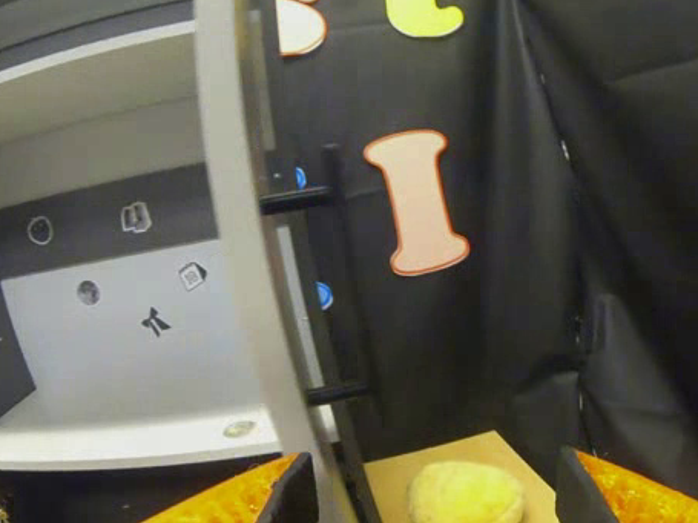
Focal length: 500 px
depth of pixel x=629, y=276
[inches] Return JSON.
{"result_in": 33.1}
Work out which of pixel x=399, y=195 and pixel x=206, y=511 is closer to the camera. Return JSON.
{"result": "pixel x=206, y=511"}
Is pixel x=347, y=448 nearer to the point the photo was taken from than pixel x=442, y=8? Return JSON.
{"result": true}
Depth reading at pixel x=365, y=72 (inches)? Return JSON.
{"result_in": 35.8}
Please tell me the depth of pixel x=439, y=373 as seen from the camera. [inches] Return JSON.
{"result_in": 39.5}
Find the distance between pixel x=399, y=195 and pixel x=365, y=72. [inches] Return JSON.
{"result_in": 11.4}
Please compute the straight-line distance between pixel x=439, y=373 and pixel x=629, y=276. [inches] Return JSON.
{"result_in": 17.9}
